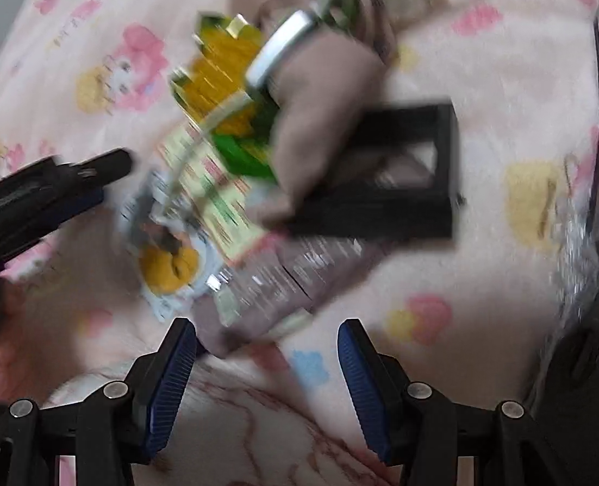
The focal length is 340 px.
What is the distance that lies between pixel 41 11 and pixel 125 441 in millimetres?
567

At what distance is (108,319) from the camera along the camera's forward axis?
0.174 metres

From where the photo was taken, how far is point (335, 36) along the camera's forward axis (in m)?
0.098

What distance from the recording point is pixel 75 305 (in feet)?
0.604

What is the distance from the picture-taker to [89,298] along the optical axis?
0.610 ft

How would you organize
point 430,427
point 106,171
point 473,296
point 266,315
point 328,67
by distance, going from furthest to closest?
point 106,171, point 266,315, point 473,296, point 328,67, point 430,427

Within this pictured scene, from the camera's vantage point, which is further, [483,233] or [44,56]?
[44,56]

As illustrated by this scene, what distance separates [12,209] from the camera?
105 millimetres

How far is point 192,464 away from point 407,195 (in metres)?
0.121

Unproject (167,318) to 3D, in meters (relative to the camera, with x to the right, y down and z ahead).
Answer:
(-0.070, 0.041, 0.166)

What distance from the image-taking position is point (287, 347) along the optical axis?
0.476 ft

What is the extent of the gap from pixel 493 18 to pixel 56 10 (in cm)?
51.3

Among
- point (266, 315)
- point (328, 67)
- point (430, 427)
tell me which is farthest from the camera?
point (266, 315)

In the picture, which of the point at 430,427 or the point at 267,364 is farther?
the point at 267,364

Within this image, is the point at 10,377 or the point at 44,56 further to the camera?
the point at 44,56

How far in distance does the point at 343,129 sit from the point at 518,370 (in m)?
0.116

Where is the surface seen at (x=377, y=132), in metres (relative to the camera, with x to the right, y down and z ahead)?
(0.035, -0.048, 0.138)

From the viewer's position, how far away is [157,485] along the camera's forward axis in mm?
84

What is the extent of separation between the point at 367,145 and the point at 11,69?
52.7 centimetres

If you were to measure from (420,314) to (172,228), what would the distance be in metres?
0.140

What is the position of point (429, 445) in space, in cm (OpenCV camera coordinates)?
(2.9, 4.3, 5.9)

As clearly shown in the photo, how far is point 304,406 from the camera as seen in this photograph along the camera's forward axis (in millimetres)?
138

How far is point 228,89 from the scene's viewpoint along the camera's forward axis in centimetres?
14.7
